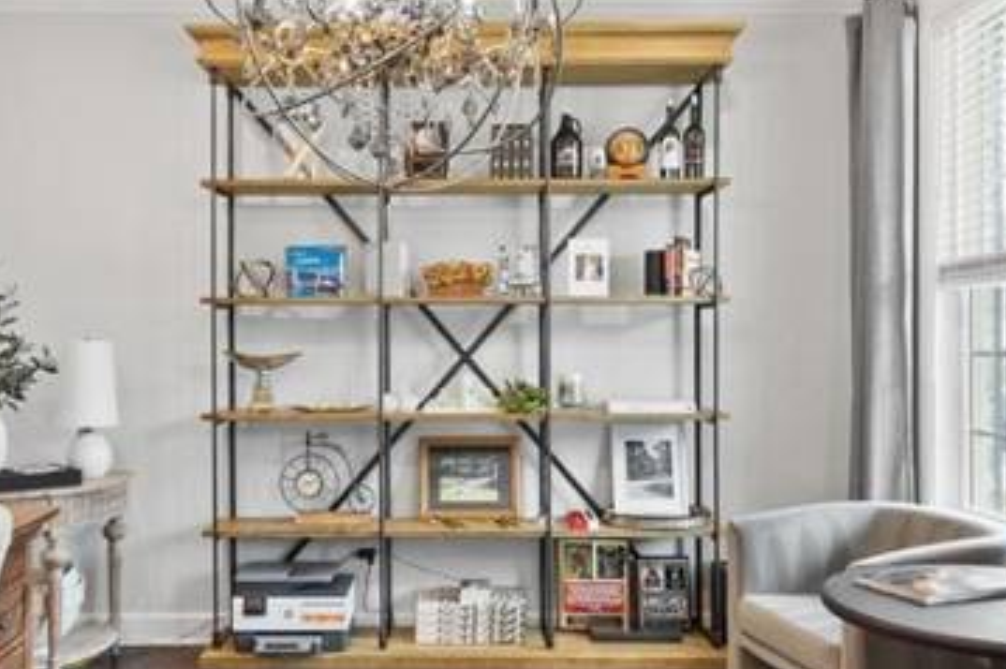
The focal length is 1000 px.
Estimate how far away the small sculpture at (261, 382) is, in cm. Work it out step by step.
Edge pixels: (229, 355), (302, 355)
Physical span ≈ 31.3 cm
Apparent span = 302 - 229 = 73 px
Distance from the camera = focal length × physical span / apparent span = 1000 × 31.3 / 73 = 428.8 cm
